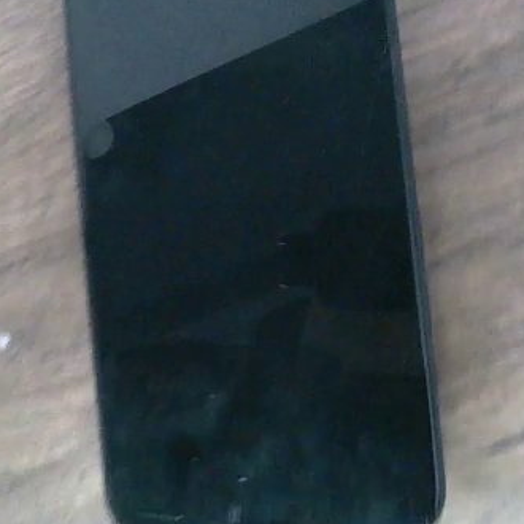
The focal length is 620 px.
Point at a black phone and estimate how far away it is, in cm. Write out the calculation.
Pixel: (246, 199)
Edge pixels: (82, 221), (415, 191)
Span in pixels = sqrt((415 - 82)^2 + (221 - 191)^2) = 334 px
True span ≈ 7.1 cm
Distance = focal length * true span / span in pixels = 620 * 7.1 / 334 = 13.2 cm
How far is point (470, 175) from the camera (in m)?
0.129
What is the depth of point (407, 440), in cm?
12.3
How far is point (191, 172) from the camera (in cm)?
13.2
